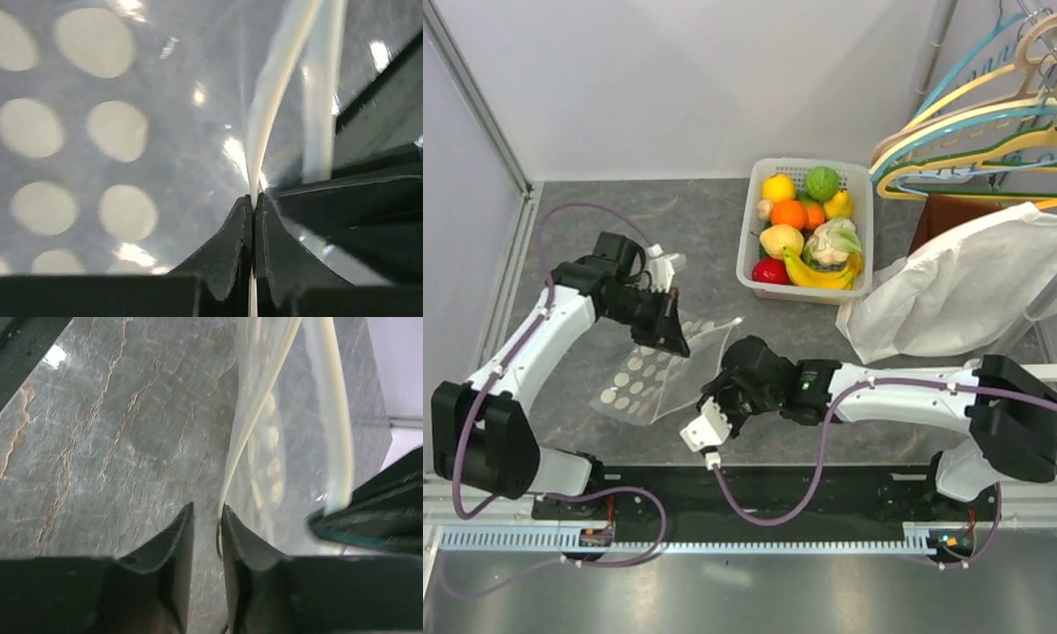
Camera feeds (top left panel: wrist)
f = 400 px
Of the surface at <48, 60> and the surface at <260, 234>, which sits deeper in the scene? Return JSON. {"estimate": "surface at <48, 60>"}
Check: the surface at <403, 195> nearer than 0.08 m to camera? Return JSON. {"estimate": false}
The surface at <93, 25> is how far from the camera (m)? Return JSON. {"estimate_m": 0.231}
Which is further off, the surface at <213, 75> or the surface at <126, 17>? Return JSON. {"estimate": "surface at <213, 75>"}
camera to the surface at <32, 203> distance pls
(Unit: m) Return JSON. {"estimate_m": 0.252}
